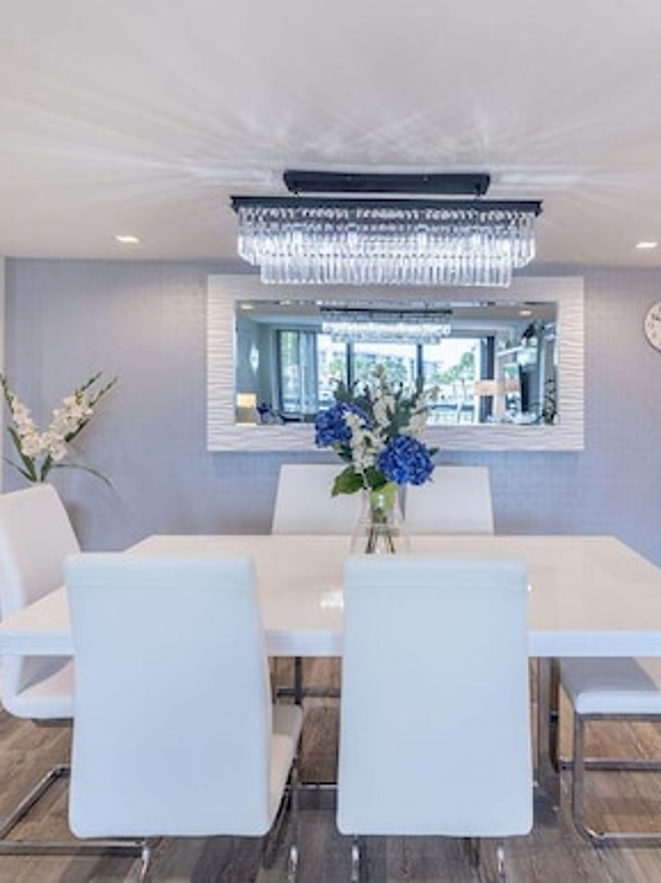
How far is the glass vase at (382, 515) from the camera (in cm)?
230.9
